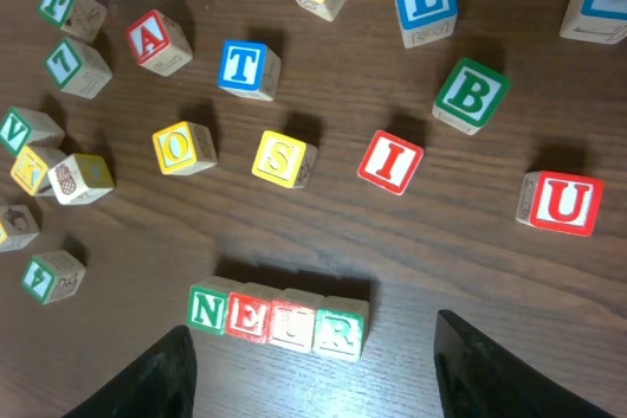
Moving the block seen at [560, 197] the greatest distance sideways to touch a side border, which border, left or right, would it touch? left
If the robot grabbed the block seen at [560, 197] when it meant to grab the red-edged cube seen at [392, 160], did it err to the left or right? right
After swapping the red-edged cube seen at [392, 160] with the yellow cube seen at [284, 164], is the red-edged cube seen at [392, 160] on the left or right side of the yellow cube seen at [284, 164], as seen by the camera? left
